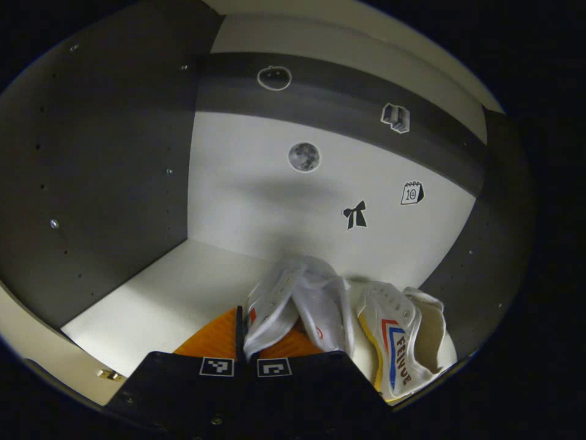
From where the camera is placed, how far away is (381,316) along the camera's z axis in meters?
0.172

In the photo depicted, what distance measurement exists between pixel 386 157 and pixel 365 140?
3.7 cm

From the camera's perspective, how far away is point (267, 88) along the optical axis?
0.188m

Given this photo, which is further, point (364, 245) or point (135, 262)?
point (364, 245)

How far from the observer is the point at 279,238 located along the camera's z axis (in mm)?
302

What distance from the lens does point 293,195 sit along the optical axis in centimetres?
26.4

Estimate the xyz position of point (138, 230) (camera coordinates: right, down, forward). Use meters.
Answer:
(-0.169, 0.013, 0.166)

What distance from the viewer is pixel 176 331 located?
0.403 ft

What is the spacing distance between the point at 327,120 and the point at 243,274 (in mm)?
254

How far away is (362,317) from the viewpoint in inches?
7.76

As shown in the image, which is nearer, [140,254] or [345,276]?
[140,254]

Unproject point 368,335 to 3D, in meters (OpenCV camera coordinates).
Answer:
(0.092, 0.141, 0.169)

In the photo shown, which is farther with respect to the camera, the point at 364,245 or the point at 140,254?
the point at 364,245

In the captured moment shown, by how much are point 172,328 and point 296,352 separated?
123 millimetres

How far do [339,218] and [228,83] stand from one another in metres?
0.259

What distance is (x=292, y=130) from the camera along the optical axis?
21.7 cm

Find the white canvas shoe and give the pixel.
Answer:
(301,305)

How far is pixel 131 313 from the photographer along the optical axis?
0.380 ft
